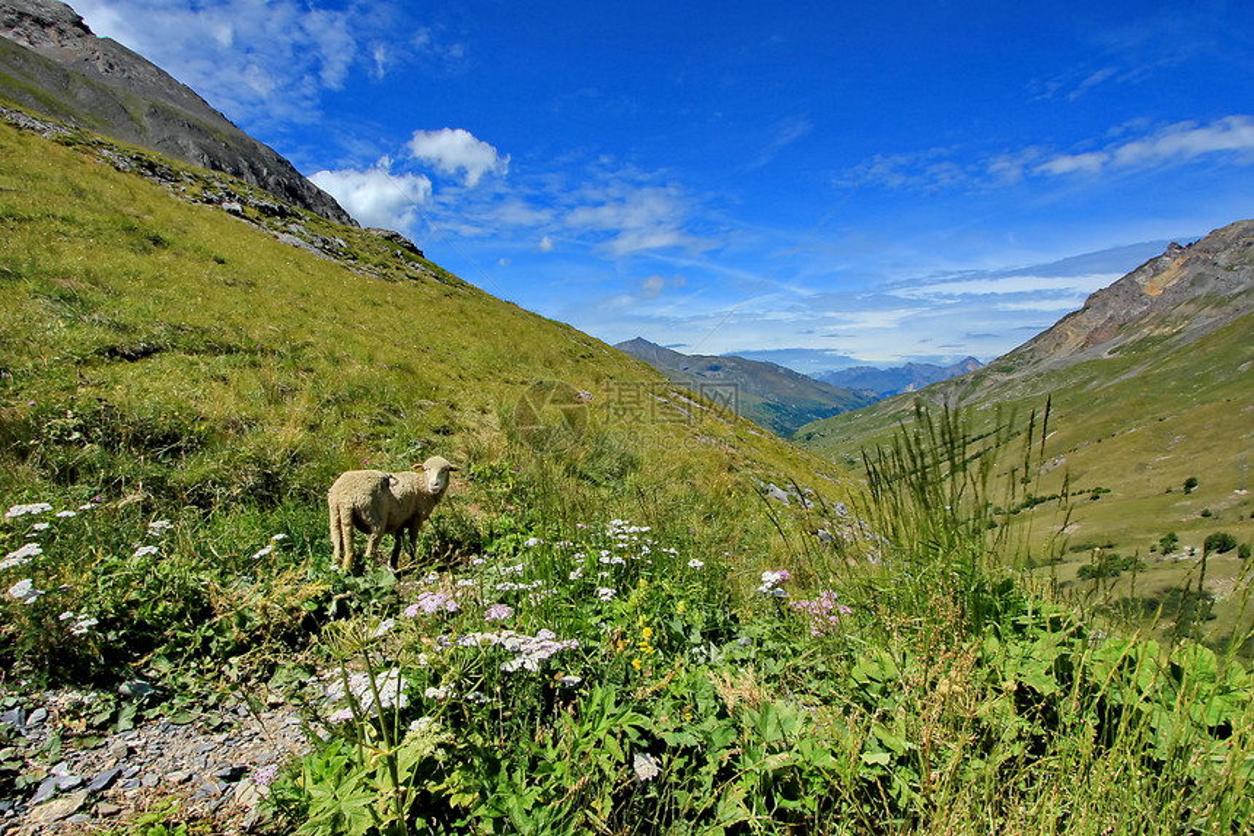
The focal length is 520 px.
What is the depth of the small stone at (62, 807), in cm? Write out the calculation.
Edge pixels: (28, 821), (88, 794)
Real size ~ 30.7 cm
Size in the image = sqrt((88 - 28)**2 + (821 - 794)**2) = 66 px
Depth = focal length * real size / size in the image = 520 * 30.7 / 66 = 241.9 cm
